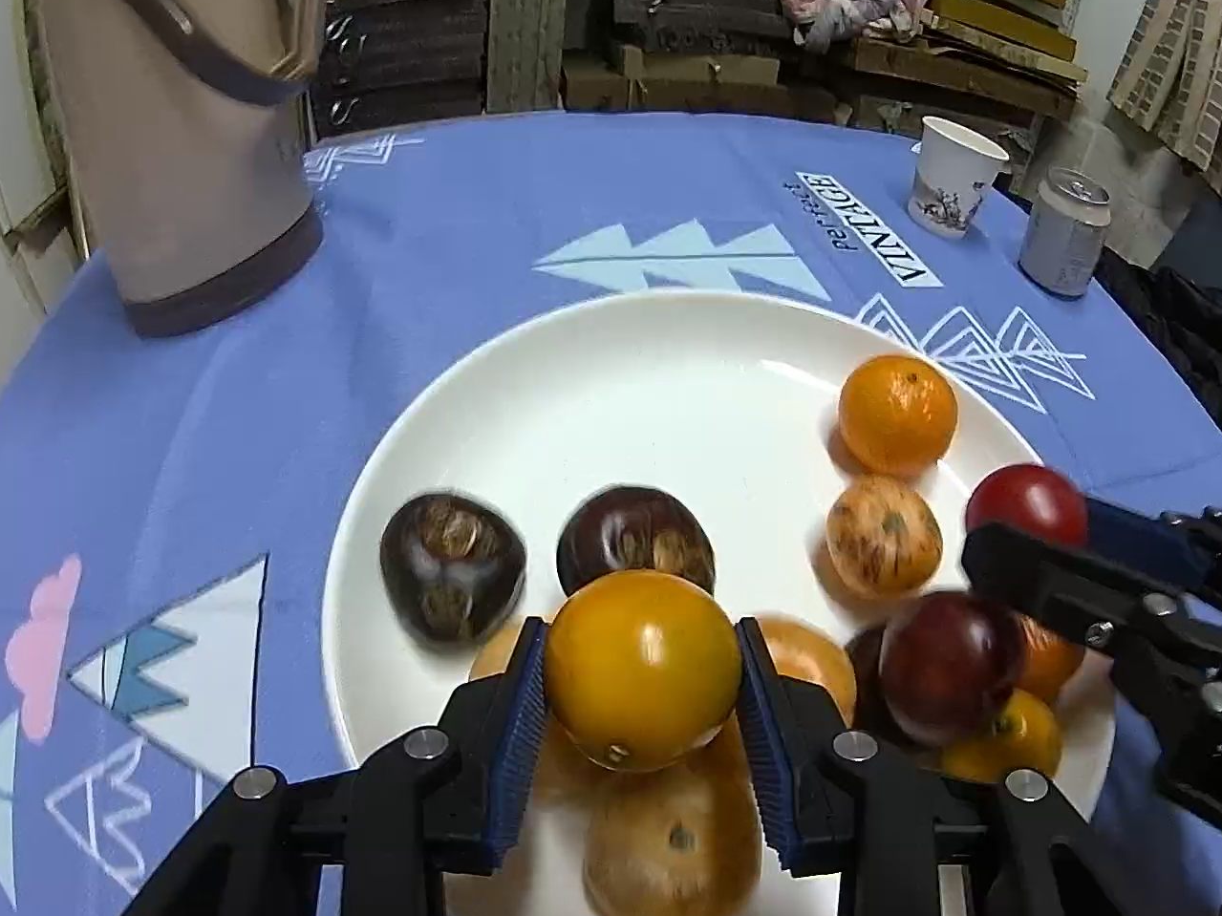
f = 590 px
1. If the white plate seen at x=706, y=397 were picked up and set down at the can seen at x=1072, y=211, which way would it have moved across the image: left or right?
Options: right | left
right
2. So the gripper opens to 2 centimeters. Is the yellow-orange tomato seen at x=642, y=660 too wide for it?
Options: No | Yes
Yes
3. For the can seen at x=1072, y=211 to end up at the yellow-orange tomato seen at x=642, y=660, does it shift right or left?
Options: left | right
left
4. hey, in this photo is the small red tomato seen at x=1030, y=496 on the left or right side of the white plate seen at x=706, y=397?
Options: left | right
right
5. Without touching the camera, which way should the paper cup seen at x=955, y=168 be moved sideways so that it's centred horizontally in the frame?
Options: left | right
left
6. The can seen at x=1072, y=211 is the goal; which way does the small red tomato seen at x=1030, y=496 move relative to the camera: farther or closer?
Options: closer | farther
farther
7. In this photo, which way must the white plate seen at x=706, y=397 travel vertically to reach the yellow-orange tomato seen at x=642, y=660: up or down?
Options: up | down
down
